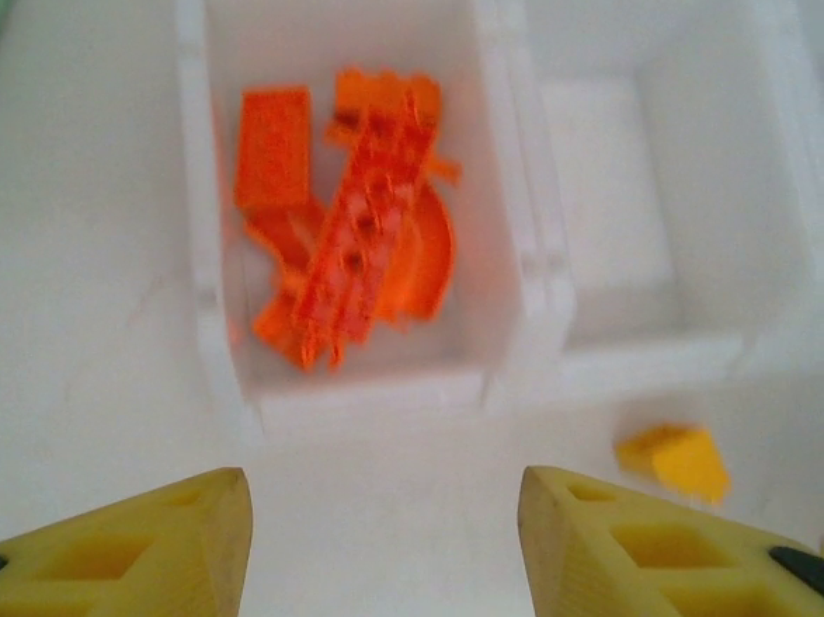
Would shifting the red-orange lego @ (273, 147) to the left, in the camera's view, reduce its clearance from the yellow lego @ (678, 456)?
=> no
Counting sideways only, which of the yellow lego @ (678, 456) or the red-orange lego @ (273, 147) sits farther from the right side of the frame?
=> the red-orange lego
